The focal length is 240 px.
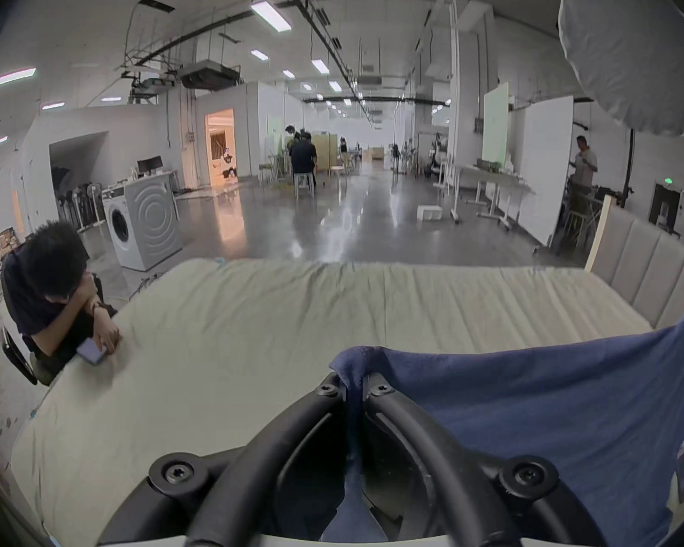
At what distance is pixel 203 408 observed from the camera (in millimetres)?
385

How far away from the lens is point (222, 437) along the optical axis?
33.8 cm

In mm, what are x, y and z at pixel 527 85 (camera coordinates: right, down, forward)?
(4746, -4874, 3780)

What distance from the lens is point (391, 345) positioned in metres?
0.54

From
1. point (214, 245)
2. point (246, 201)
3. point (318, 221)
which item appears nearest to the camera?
point (214, 245)

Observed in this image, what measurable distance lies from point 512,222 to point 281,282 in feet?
11.90

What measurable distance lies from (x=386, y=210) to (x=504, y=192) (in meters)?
1.98

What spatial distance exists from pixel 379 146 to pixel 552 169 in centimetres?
521.0

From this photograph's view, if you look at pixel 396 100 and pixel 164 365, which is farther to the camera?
pixel 396 100

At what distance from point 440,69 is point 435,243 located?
19.583ft

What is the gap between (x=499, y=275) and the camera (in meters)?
0.81

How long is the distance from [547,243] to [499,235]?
64.7 centimetres

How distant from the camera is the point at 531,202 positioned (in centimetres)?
243.1

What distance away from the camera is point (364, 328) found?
1.972ft

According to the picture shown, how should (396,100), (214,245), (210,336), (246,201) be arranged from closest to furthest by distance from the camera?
(210,336)
(214,245)
(246,201)
(396,100)

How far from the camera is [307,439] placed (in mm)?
64

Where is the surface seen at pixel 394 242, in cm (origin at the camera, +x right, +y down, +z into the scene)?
(53.2, -31.5, 240.8)

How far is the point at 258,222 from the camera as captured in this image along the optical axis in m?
3.12

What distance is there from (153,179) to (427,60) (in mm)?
7243

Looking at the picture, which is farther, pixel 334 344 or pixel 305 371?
pixel 334 344

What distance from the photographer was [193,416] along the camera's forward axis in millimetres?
364

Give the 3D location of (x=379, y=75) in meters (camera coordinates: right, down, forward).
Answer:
(1.064, -5.933, 5.675)

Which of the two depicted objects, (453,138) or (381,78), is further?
(381,78)
